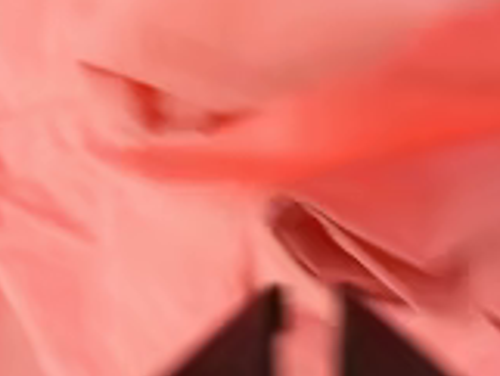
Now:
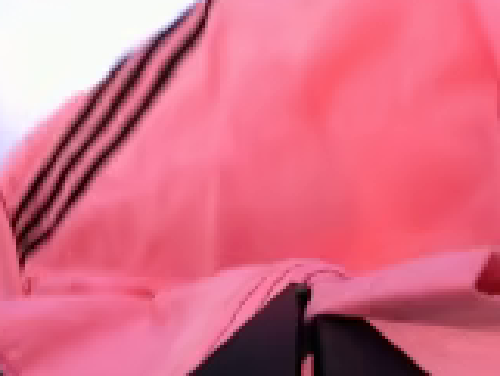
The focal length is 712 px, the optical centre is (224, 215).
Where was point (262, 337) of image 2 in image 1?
on the gripper
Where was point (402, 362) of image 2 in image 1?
on the gripper
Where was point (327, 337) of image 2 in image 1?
on the gripper
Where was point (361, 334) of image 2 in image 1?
on the gripper
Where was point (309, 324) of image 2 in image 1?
on the gripper
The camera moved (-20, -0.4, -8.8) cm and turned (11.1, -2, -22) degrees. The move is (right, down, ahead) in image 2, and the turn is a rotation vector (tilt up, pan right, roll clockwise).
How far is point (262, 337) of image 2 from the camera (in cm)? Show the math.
Match in image 1: it moves with the camera, so can't triangulate
Depth by eye ≈ 13.3 cm
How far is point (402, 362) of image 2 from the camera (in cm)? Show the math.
Match in image 1: it moves with the camera, so can't triangulate
Depth by eye ≈ 12.3 cm
